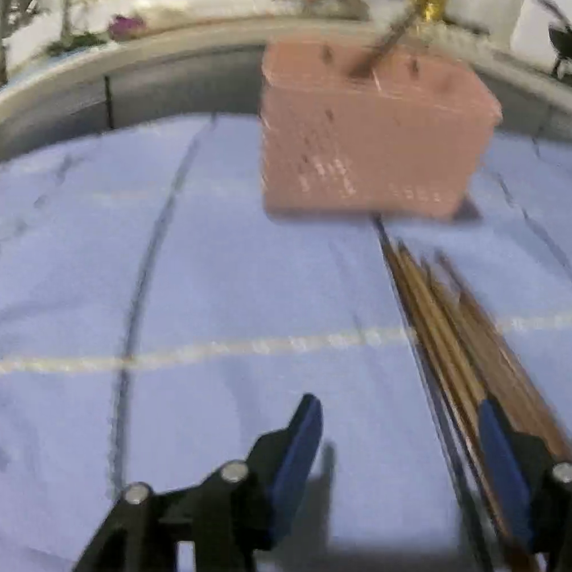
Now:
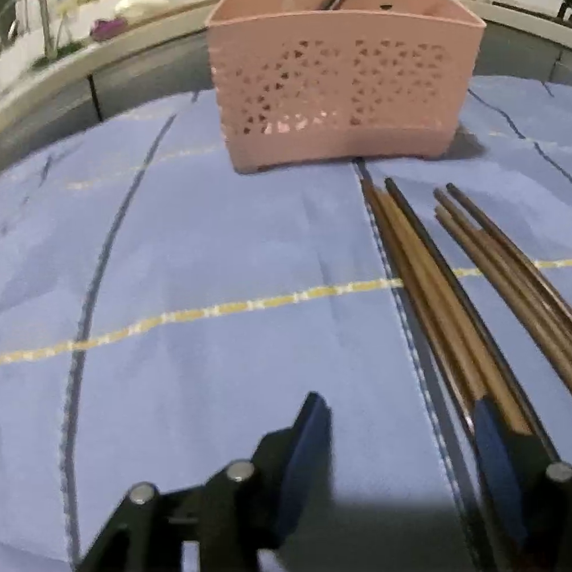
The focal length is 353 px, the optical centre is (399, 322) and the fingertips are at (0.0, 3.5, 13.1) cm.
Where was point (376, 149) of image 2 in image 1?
[392, 208]
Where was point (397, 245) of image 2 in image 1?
[412, 300]
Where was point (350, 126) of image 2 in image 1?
[374, 190]
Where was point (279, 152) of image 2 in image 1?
[309, 205]
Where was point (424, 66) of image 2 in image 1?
[444, 145]
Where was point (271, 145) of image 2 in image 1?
[304, 199]
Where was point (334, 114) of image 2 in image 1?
[363, 179]
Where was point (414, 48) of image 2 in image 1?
[438, 127]
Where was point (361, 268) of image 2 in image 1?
[385, 320]
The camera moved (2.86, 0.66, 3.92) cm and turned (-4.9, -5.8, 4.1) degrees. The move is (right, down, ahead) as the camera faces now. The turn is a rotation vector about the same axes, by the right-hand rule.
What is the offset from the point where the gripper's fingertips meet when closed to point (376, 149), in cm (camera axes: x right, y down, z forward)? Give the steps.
Same point in image 1: (392, 208)
Lens distortion: large, but it mostly cancels out here
With the camera's turn undone = (392, 208) rotated by (4.9, 5.8, -4.1) degrees = (419, 173)
Parallax in x = 419 - 376 = 43 px
Pixels from centre = 419 - 399 = 20 px
Depth = (focal length * move right - pixels from centre * move ahead) / parallax = (353 * 2.86 - 20 * 3.92) / 43 = (1009.58 - 78.4) / 43 = 931.18 / 43 = 21.7 cm
Right of the camera ≈ -1.5 cm
Down from the camera ≈ -11.7 cm
Offset = (right, down, depth) - fingertips = (-1.5, -11.7, 21.7) - (0.0, 3.5, 13.1) = (-1.5, -15.2, 8.6) cm
Is that point where the fingertips would close? no
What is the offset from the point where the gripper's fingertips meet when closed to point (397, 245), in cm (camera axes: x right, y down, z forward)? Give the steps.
Same point in image 1: (412, 300)
Lens distortion: small
With the camera's turn undone = (412, 300) rotated by (4.9, 5.8, -4.1) degrees = (446, 267)
Parallax in x = 446 - 397 = 49 px
Pixels from centre = 446 - 399 = 47 px
Depth = (focal length * move right - pixels from centre * move ahead) / parallax = (353 * 2.86 - 47 * 3.92) / 49 = (1009.58 - 184.24) / 49 = 825.34 / 49 = 16.8 cm
Right of the camera = (x - centre x) * depth / focal length = (397 - 399) * 16.8 / 353 = -0.1 cm
Down from the camera = (y - centre y) * depth / focal length = (245 - 322) * 16.8 / 353 = -3.7 cm
Offset = (right, down, depth) - fingertips = (-0.1, -3.7, 16.8) - (0.0, 3.5, 13.1) = (-0.1, -7.2, 3.7) cm
Is that point where the fingertips would close? no
